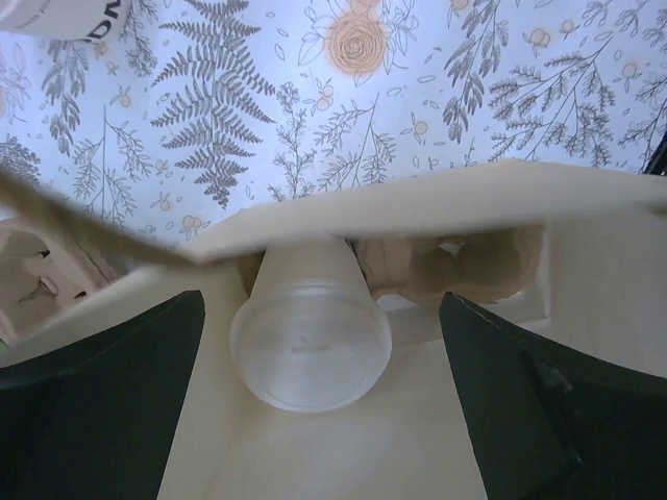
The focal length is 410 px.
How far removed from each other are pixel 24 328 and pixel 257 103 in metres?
0.265

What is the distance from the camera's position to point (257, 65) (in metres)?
0.310

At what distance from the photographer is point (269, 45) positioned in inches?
12.01

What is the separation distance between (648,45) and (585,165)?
0.283ft

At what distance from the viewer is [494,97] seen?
30.0cm

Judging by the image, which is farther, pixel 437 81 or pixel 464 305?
pixel 437 81

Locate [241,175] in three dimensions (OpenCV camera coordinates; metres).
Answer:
(-0.069, -0.064, 0.336)

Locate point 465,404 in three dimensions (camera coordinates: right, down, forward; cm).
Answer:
(4.3, 4.7, 12.5)

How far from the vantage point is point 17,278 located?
0.338m

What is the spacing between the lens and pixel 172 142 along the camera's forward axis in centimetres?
33.3

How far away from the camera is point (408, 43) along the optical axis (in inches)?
11.64

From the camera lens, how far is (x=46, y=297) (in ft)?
1.154

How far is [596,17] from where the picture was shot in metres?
0.279

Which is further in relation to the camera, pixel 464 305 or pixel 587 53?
pixel 587 53

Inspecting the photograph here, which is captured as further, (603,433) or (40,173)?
(40,173)

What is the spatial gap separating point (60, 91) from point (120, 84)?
5.2cm

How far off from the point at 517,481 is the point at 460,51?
0.288 metres
